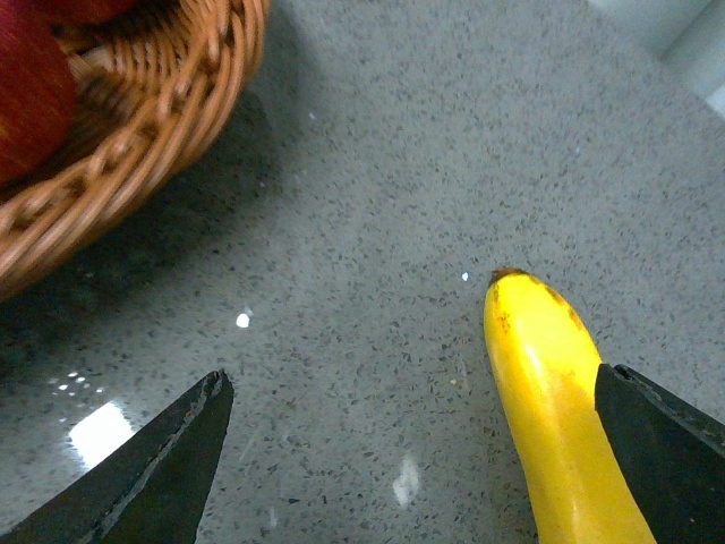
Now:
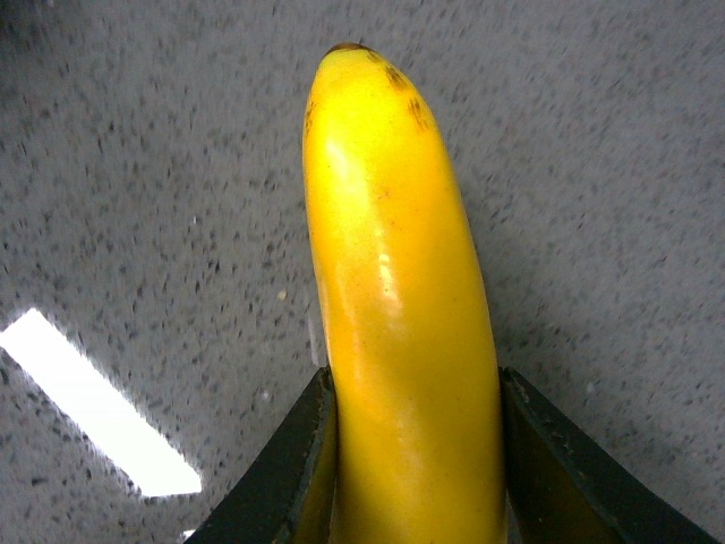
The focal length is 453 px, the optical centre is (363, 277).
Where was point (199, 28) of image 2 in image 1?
[395, 191]
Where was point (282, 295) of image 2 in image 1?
[453, 381]
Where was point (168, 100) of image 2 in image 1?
[375, 239]
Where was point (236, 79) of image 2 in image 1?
[419, 227]
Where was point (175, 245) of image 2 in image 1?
[381, 340]
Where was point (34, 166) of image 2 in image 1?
[291, 279]
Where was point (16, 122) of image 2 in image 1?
[281, 250]
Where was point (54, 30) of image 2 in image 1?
[305, 190]
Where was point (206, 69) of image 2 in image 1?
[400, 219]
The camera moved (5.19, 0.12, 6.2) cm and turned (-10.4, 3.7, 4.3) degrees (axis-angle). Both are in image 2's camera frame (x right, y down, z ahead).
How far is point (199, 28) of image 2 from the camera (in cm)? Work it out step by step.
Same point in image 1: (395, 191)
Lens distortion: small
Corrected for the turn = (395, 191) rotated by (10.4, -3.7, -4.3) degrees = (356, 101)
Shift in x = 356 - 199 = 157 px
Pixels from centre = 356 - 363 = -7 px
Depth = (focal length * move right - pixels from centre * move ahead) / shift = (453 * 5.19 - (-7) * 6.2) / 157 = (2351.07 - (-43.4)) / 157 = 2394.47 / 157 = 15.3 cm
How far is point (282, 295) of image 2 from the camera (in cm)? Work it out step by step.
Same point in image 1: (453, 381)
Lens distortion: small
Corrected for the turn = (453, 381) rotated by (10.4, -3.7, -4.3) degrees = (425, 291)
Shift in x = 425 - 282 = 143 px
Pixels from centre = 425 - 363 = 62 px
Depth = (focal length * move right - pixels from centre * move ahead) / shift = (453 * 5.19 - 62 * 6.2) / 143 = (2351.07 - 384.4) / 143 = 1966.67 / 143 = 13.8 cm
